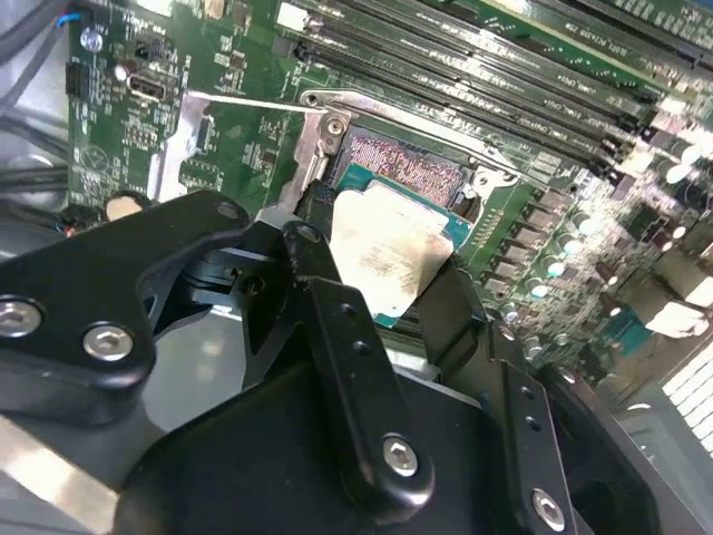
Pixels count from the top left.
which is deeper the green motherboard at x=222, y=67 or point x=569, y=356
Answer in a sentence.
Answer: Point x=569, y=356 is further.
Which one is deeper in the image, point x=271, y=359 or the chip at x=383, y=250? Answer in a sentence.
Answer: It would be the chip at x=383, y=250.
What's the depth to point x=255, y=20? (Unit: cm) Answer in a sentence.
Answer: I'd estimate 16.7 cm.
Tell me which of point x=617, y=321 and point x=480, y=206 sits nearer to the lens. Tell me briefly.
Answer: Point x=480, y=206, it seems.
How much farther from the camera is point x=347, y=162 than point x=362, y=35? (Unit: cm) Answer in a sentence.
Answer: It's 2.7 cm deeper.
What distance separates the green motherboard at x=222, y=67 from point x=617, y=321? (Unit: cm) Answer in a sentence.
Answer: They're about 24.0 cm apart.
